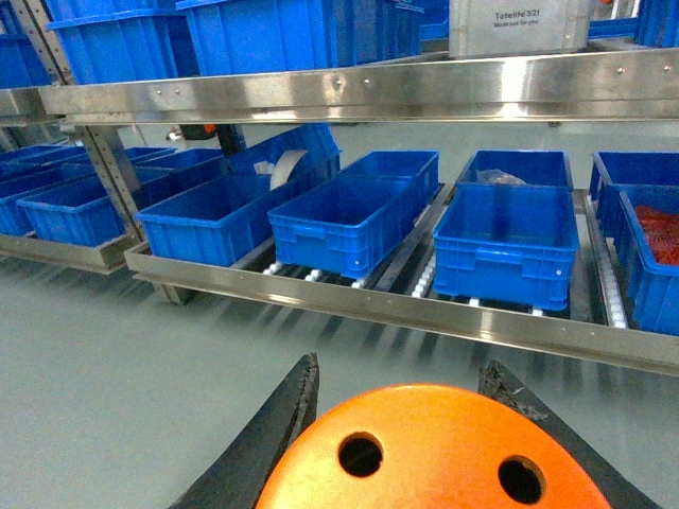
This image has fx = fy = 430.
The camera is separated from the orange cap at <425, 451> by 0.2 feet.
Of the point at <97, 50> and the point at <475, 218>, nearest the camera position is the point at <97, 50>.
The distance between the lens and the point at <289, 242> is 4.2 feet.
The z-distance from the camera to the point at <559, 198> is 4.2 feet.
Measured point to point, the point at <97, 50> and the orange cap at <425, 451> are 4.3 feet apart.
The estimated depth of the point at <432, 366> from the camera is 4.5 feet.
